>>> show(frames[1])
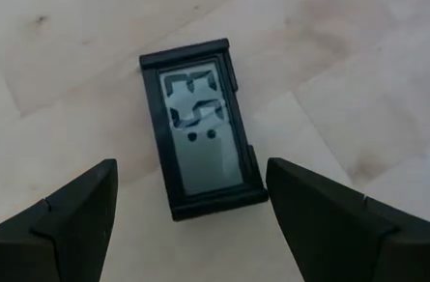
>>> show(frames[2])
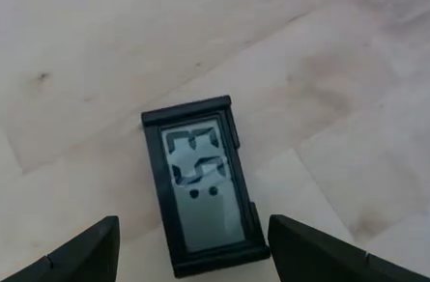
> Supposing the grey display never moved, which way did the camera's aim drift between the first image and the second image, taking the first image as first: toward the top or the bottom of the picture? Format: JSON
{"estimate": "the top"}
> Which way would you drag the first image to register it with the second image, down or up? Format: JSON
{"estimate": "down"}
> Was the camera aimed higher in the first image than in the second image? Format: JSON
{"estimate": "no"}
